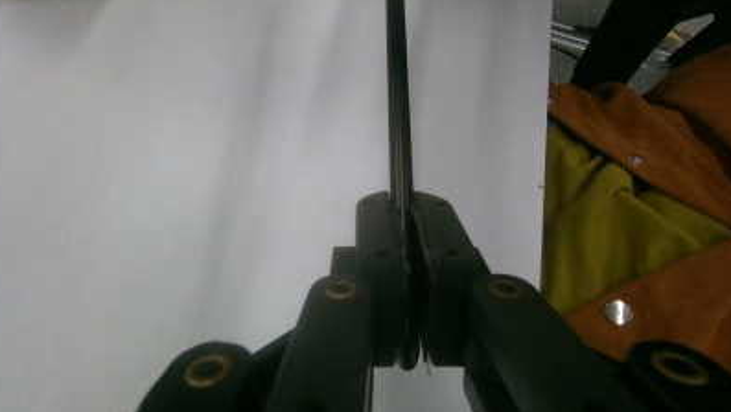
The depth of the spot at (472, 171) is 21.4cm.
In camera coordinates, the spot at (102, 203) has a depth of 17.5cm.
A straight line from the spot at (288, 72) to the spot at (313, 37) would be 3.1cm long.
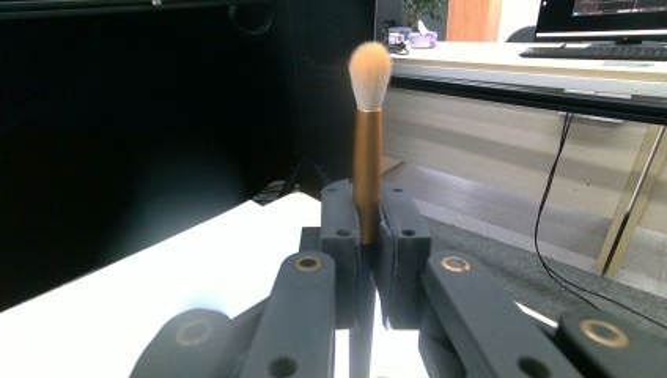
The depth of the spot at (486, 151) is 135.8cm.
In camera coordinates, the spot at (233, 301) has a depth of 40.4cm.
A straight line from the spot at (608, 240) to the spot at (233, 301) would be 135.5cm long.
